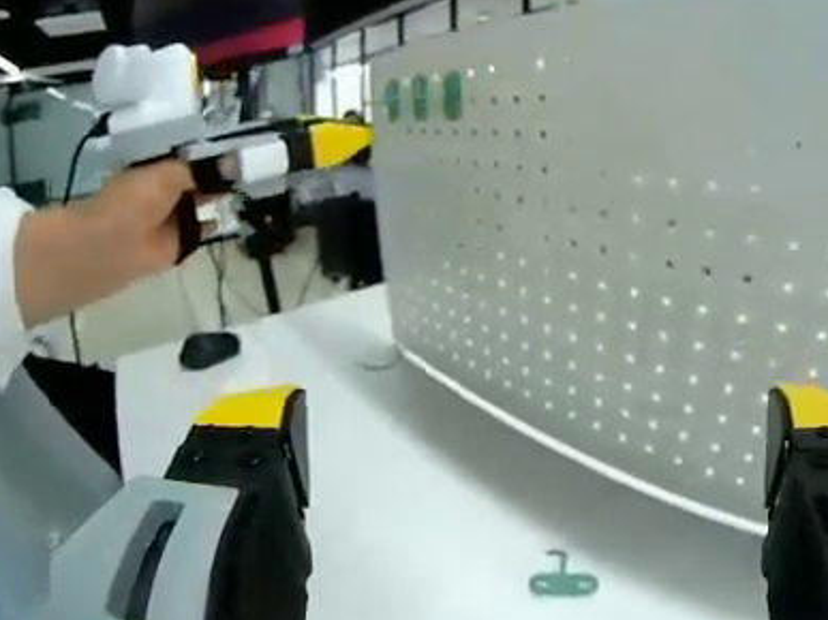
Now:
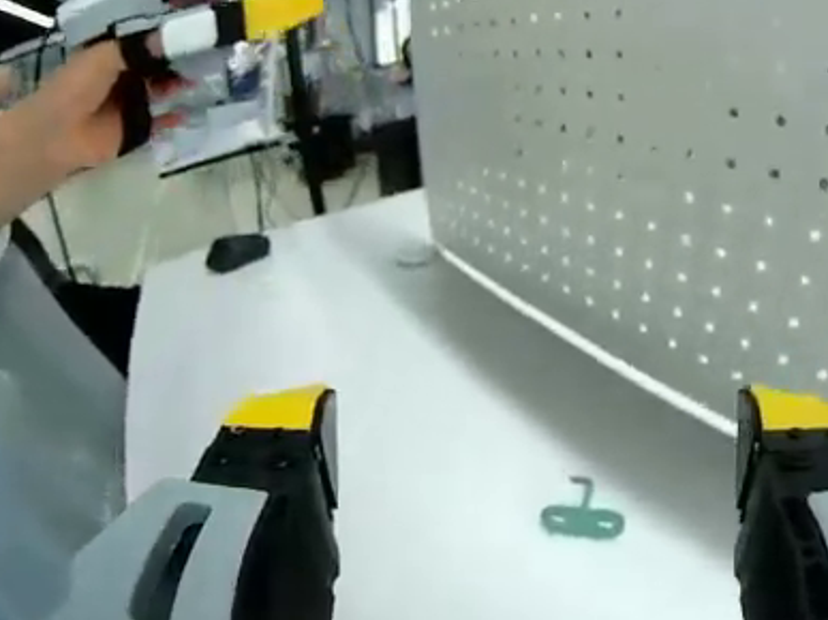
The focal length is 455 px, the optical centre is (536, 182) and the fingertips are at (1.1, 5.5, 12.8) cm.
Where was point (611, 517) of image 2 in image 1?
[587, 579]
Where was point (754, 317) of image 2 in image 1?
[729, 398]
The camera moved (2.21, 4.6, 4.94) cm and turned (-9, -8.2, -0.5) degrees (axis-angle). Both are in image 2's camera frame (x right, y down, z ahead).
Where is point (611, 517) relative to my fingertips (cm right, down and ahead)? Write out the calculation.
In image 1: (587, 579)
Lens distortion: too large to triangulate
Estimated depth: about 18.1 cm
Right of the camera: about 3.8 cm
Down from the camera: about 16.9 cm
From the fingertips = (right, down, depth) - fingertips = (3.8, 16.9, 18.1) - (1.1, 5.5, 12.8) = (2.7, 11.4, 5.3) cm
Would closing now pinch that exact spot? no
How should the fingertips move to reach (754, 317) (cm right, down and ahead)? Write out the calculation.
In image 1: (729, 398)
Lens distortion: too large to triangulate
Estimated depth: about 22.2 cm
Right of the camera: about 12.0 cm
Down from the camera: about 7.4 cm
From the fingertips = (right, down, depth) - fingertips = (12.0, 7.4, 22.2) - (1.1, 5.5, 12.8) = (10.9, 1.9, 9.4) cm
Would closing now pinch that exact spot? no
